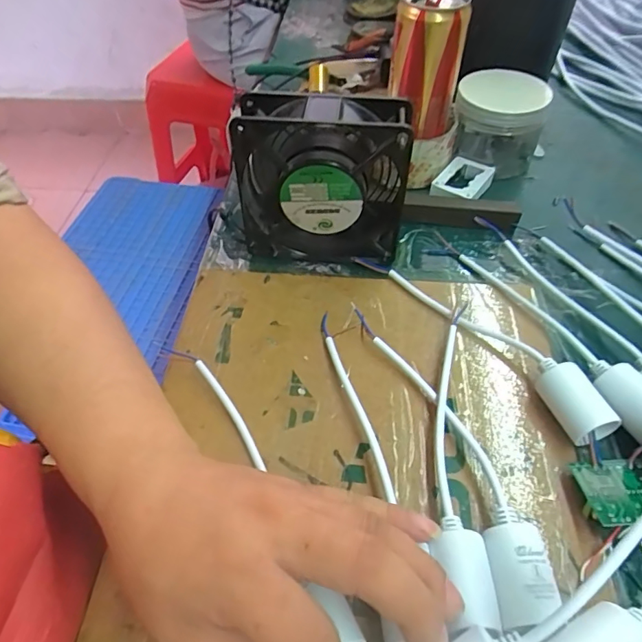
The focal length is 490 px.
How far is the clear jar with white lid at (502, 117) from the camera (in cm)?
47.2
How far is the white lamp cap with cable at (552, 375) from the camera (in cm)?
33.8
